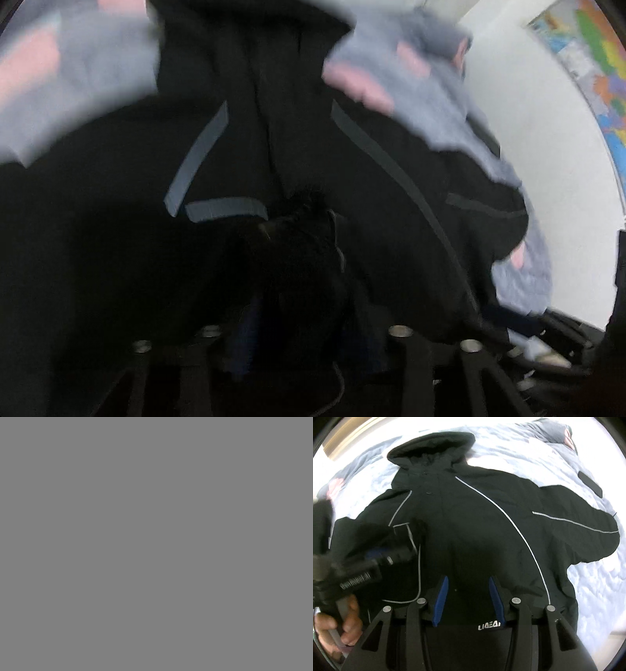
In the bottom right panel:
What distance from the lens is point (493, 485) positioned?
261 millimetres

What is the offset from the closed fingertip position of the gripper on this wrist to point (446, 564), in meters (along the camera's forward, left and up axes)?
(0.078, 0.040, 0.008)

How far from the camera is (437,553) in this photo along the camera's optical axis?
0.701 feet

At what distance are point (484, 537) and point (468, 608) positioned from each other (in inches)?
5.14

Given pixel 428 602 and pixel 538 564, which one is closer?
pixel 428 602

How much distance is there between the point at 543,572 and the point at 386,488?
494 mm

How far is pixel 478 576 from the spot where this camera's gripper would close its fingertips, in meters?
0.071

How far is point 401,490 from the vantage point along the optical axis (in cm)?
25.9

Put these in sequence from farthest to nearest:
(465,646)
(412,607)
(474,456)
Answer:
(474,456)
(465,646)
(412,607)

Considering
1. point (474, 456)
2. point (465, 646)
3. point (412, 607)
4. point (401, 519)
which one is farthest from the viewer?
point (474, 456)

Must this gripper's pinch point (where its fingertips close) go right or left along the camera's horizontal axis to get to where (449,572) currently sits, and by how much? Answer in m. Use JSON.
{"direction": "left", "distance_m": 0.034}

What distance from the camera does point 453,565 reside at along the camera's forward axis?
206 mm

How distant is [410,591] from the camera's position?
19.1cm

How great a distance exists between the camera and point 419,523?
0.231 m

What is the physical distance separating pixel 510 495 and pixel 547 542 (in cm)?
13.5

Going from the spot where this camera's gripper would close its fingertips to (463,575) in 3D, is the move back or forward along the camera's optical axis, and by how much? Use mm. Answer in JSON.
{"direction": "forward", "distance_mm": 70}

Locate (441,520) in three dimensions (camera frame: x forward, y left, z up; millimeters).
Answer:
(236, 53, 56)

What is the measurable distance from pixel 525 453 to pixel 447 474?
13.73 inches

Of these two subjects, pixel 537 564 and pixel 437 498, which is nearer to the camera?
pixel 537 564

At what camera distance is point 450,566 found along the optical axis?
20.5 centimetres

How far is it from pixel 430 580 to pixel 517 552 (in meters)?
0.163

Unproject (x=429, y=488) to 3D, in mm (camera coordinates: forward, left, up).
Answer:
(261, 96, 149)

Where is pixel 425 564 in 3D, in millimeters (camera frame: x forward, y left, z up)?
(207, 78, -29)

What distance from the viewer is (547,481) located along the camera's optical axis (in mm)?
286

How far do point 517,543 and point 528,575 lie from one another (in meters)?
0.063

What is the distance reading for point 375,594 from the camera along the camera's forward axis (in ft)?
0.599

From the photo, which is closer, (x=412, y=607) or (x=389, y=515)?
(x=412, y=607)
